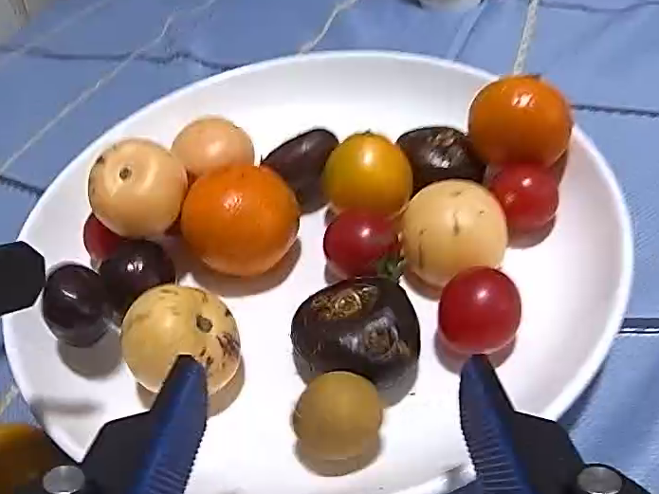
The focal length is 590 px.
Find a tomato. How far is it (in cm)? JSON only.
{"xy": [482, 303], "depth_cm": 18.6}
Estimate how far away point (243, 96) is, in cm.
32.0
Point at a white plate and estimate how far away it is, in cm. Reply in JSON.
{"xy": [571, 278], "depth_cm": 20.7}
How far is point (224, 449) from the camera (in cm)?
18.4
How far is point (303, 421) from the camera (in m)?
0.17
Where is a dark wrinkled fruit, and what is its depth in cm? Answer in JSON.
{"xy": [360, 325], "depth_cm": 19.0}
